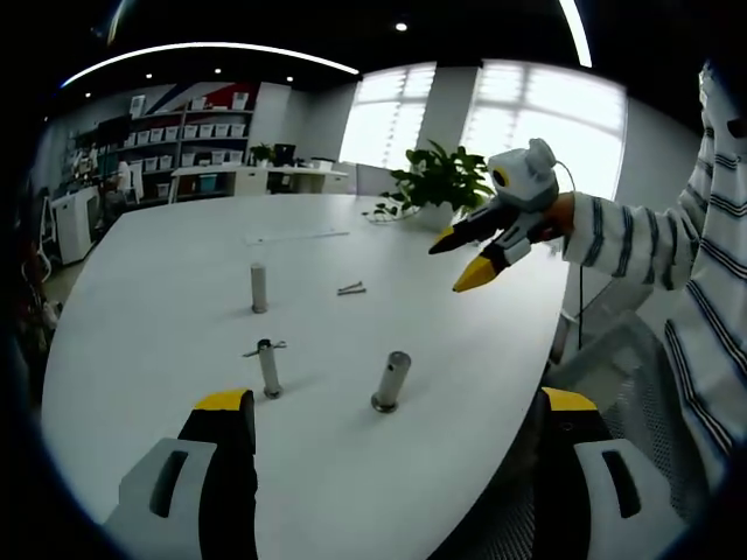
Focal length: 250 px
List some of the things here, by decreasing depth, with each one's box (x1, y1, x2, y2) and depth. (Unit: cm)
1. white storage bin: [230, 124, 246, 138]; 323.3 cm
2. white storage bin: [215, 124, 230, 138]; 301.8 cm
3. white storage bin: [231, 92, 249, 111]; 290.6 cm
4. green potted plant: [250, 144, 273, 167]; 253.5 cm
5. white desk: [169, 164, 348, 203]; 223.9 cm
6. green potted plant: [372, 140, 494, 231]; 86.9 cm

